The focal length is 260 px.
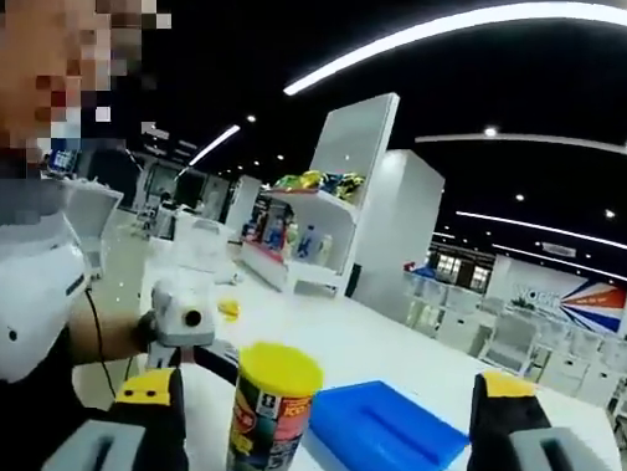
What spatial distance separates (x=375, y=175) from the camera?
1.455 meters

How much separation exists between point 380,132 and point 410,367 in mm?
1275

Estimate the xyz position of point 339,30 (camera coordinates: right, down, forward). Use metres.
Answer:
(0.204, -1.896, 1.863)

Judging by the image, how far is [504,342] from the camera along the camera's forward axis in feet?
5.660

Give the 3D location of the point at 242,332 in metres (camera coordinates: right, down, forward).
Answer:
(-0.200, 0.267, 0.678)

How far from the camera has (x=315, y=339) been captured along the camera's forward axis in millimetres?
788

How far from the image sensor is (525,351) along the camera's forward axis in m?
1.531

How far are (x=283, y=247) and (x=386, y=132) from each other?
91.5 centimetres

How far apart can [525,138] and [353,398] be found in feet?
9.700

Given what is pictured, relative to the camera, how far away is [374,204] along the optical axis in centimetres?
327.0

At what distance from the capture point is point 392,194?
3.090m

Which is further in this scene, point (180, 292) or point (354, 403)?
point (354, 403)

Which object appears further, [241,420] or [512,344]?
[512,344]

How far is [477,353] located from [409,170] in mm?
2330

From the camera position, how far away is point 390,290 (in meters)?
3.101

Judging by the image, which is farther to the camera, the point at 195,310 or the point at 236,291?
the point at 236,291

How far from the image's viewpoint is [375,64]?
2.255 metres
